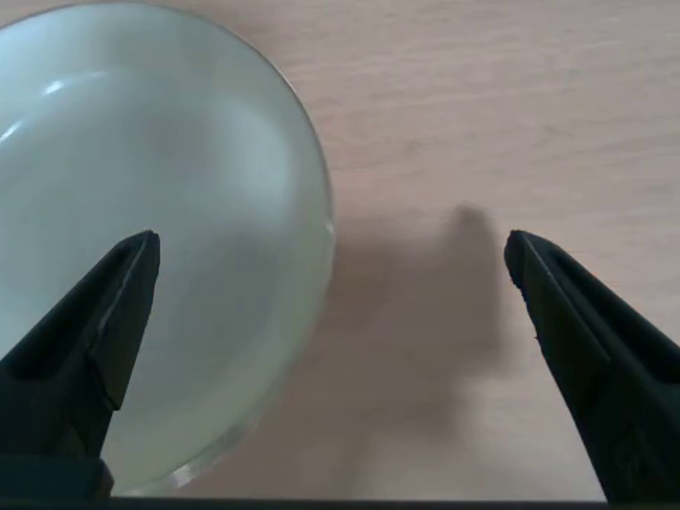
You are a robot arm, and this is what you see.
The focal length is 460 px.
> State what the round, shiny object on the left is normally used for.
Holding or serving food.
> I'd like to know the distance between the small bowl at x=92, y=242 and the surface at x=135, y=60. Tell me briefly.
Roughly 2.2 in.
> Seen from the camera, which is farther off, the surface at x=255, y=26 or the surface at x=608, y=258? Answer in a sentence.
It would be the surface at x=255, y=26.
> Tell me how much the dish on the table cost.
Can't tell from the photo.
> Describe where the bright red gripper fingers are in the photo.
The fingers are black, not red; they're at the left and right edges.
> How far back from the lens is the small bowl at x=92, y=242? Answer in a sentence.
It's roughly 5.2 in from the lens.
